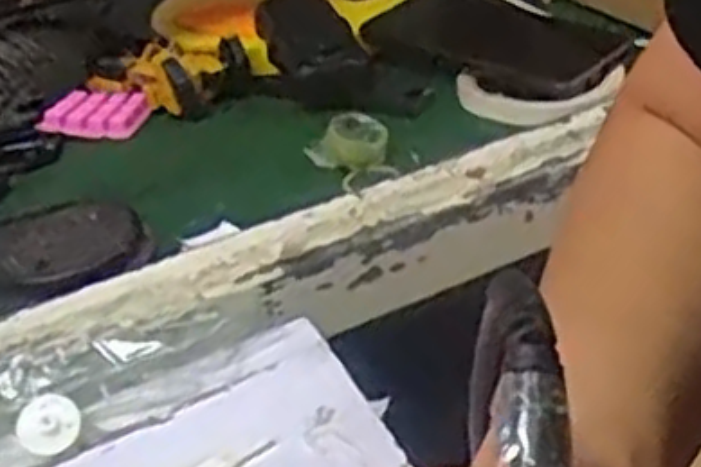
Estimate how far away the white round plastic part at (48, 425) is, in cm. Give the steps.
Opposite edges: (15, 425), (82, 425)
True size ≈ 2.6 cm
Size in pixels = 82 − 15 = 67 px
Focal length ≈ 1130 px
Distance = focal length × true size / size in pixels = 1130 × 2.6 / 67 = 43.9 cm
